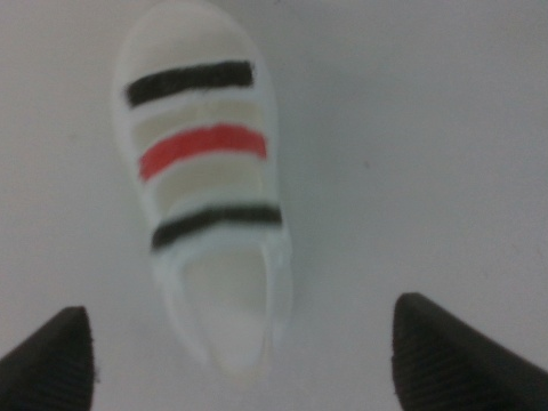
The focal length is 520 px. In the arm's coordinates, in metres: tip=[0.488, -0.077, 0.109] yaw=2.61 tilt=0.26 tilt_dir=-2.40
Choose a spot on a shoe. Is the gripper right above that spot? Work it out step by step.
Shoe: pixel (204, 194)
Spot straight below the gripper: (233, 269)
Gap right in the picture ≈ -0.008 m
Gap up in the picture ≈ 0.028 m
Picture right, in the arm's axes = (cos(yaw), sin(yaw)) = (cos(2.61), sin(2.61)) = (-0.862, 0.507)
Picture up, in the arm's axes = (-sin(yaw), cos(yaw)) = (-0.507, -0.862)
Move = gap right × picture right + gap up × picture up = -0.008 × (-0.862, 0.507) + 0.028 × (-0.507, -0.862) = (-0.007, -0.028) m
New position = tip + move = (0.488, -0.077) + (-0.007, -0.028) = (0.481, -0.105) m
Distance to move = √((-0.007)² + (-0.028)²) = 0.029 m
Lined up (within 0.02 m)? 0.029 ≥ 0.02, so no
